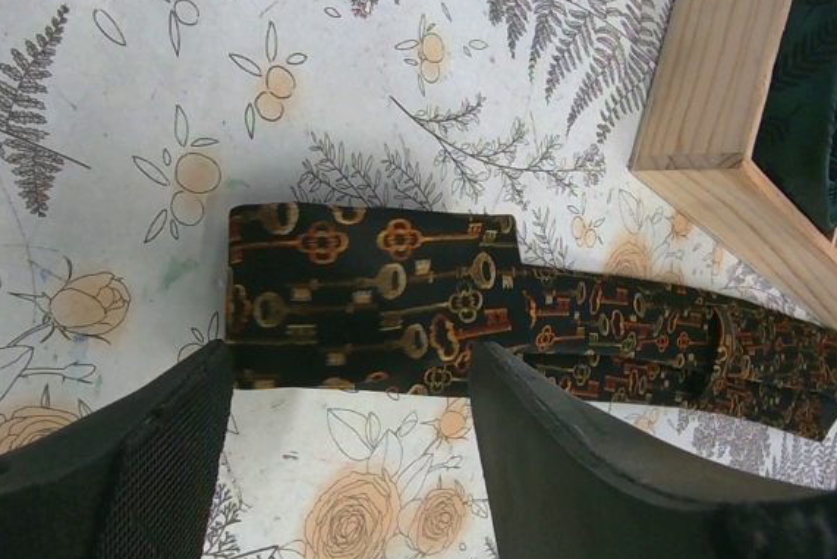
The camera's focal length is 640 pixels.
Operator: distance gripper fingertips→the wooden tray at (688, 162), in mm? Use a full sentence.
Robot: Distance from the claw tips to the wooden tray is estimated at 196 mm.
